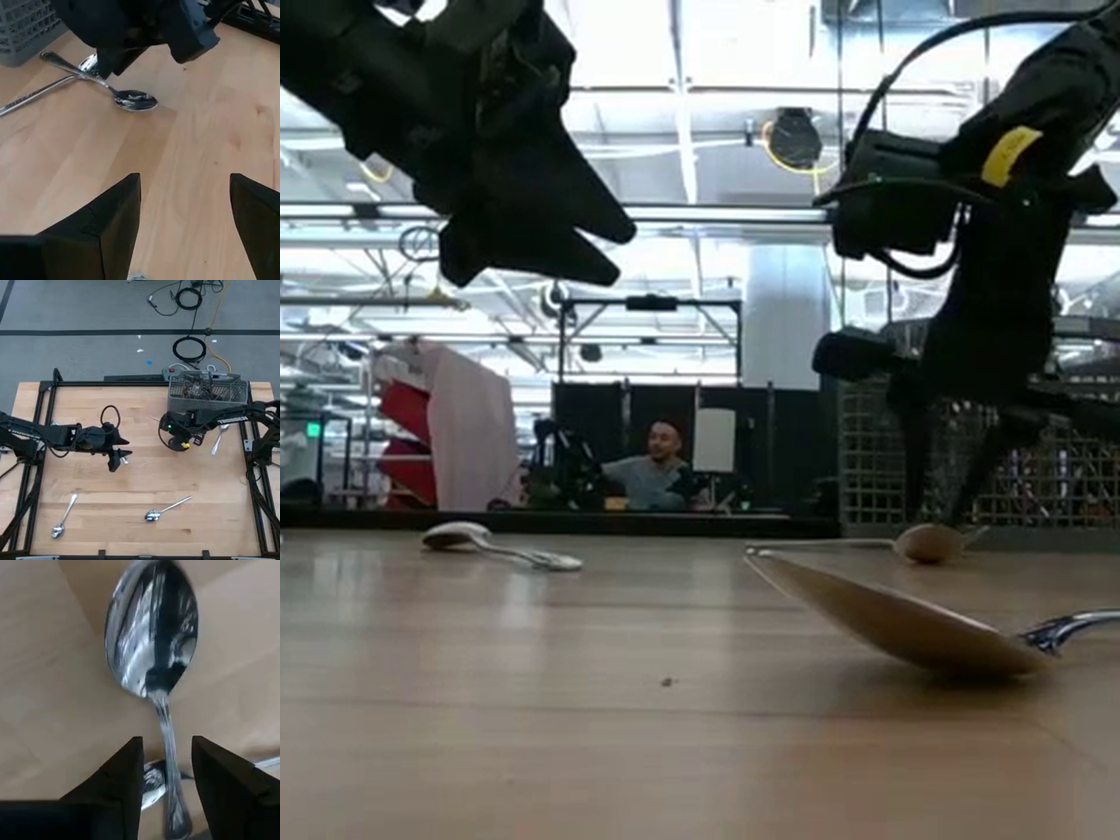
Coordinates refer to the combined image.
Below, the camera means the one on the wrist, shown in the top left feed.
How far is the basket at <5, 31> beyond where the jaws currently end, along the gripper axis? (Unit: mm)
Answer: Around 217 mm to go.
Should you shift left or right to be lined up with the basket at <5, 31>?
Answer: Confirmed: left.
